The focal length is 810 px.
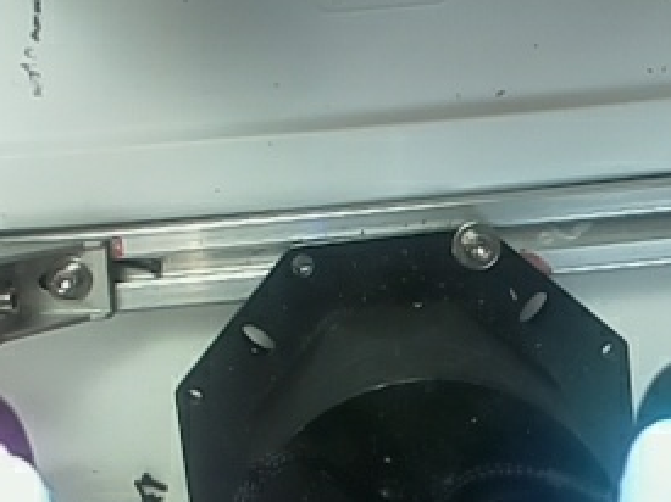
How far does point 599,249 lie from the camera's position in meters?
0.293

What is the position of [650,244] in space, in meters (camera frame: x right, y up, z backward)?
(0.113, 0.002, -0.293)

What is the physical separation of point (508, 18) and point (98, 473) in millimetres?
226

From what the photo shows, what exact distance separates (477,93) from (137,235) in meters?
0.134

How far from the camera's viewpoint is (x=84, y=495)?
305 millimetres

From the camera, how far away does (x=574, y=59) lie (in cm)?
28.8

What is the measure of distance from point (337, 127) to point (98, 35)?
96 millimetres

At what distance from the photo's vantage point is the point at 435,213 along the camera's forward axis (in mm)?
291

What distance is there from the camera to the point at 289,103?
29.0 centimetres

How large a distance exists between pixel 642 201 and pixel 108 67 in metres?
0.201

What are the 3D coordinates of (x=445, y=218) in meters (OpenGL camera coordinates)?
(0.039, 0.011, -0.291)

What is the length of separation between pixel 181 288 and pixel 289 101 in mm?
79

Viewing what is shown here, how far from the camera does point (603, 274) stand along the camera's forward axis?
0.294 meters

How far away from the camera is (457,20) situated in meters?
0.288

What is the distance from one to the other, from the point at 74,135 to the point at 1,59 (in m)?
0.041

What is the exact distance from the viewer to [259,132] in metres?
0.290

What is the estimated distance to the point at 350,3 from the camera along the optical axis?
11.39 inches

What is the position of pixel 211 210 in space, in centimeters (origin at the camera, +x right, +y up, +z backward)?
(-4.5, 1.4, -29.3)
